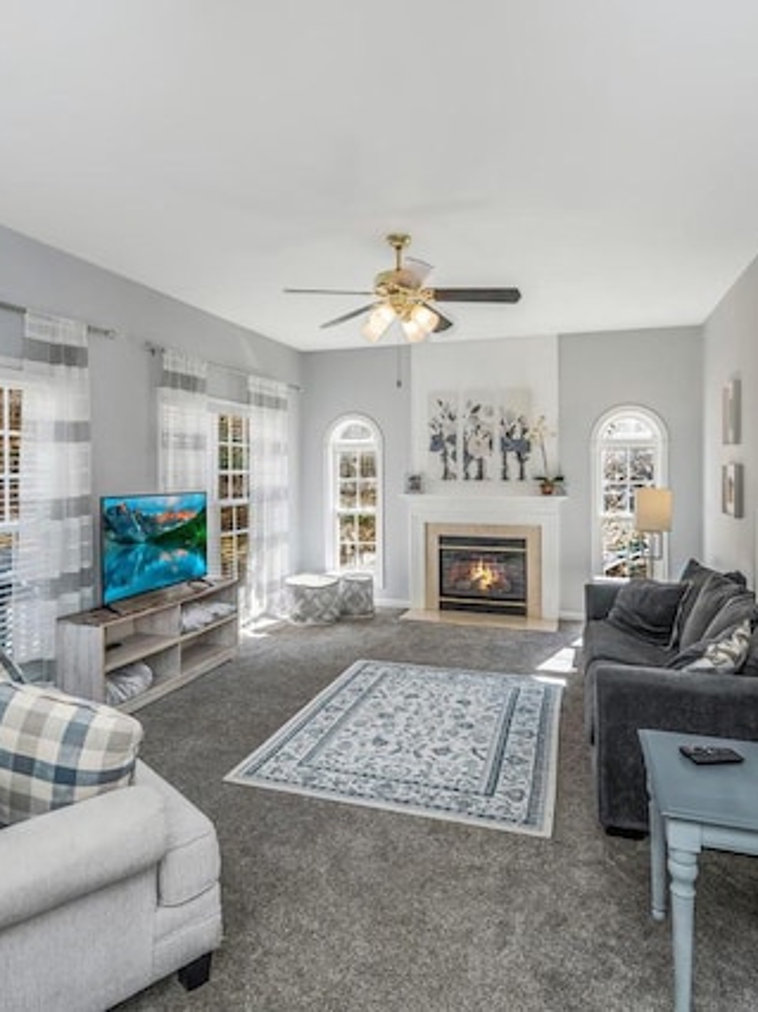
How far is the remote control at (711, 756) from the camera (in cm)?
194.9
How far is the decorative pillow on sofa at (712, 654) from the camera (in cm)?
261.3
